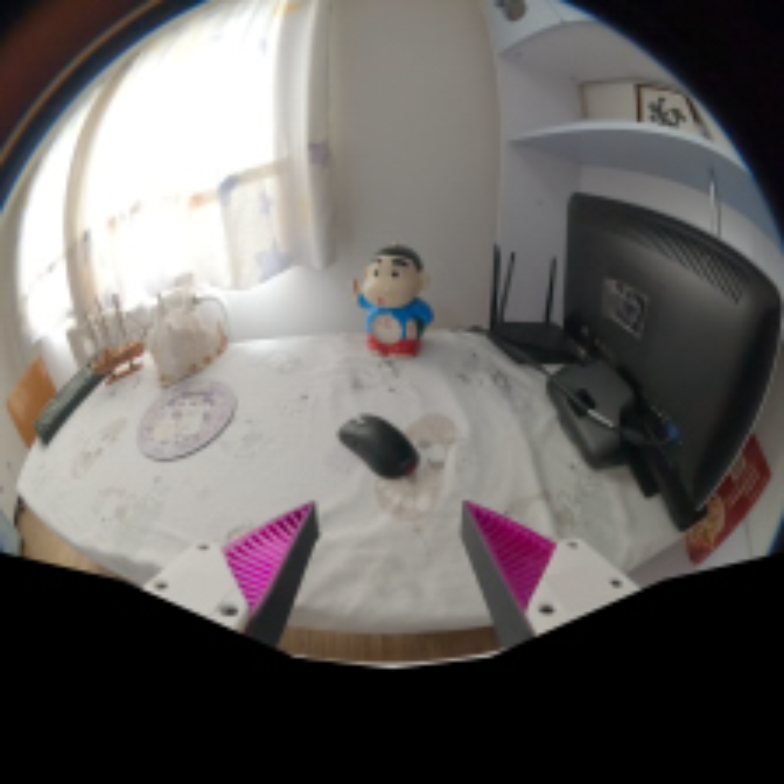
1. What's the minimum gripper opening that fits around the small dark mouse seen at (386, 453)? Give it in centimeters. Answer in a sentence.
The estimated width of the small dark mouse seen at (386, 453) is 5.2cm.
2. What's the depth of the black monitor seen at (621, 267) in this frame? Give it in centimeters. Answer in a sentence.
From the viewpoint of this photo, the black monitor seen at (621, 267) is 32.0cm away.
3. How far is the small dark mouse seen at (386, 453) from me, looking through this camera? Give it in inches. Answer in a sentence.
The small dark mouse seen at (386, 453) lies at roughly 15.7in from the camera.
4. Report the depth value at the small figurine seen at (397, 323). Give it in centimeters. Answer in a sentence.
In camera coordinates, the small figurine seen at (397, 323) has a depth of 58.2cm.
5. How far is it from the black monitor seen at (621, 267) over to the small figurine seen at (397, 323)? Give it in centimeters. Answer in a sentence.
A straight line from the black monitor seen at (621, 267) to the small figurine seen at (397, 323) would be 41.7cm long.
